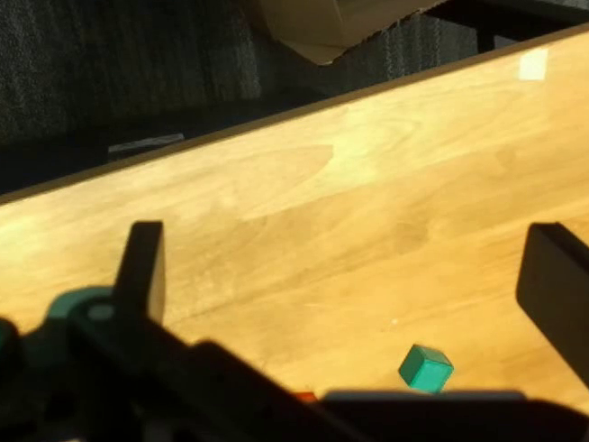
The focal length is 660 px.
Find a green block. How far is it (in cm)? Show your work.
Position in the image: (426, 368)
Edges: (404, 357), (447, 383)
Apparent span = sqrt((447 - 404)^2 + (383 - 357)^2) = 50 px
Physical span ≈ 4.8 cm
Distance from the camera = focal length * physical span / apparent span = 660 * 4.8 / 50 = 63.4 cm
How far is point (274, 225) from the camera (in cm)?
53.5
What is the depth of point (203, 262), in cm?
53.6
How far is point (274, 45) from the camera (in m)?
1.233
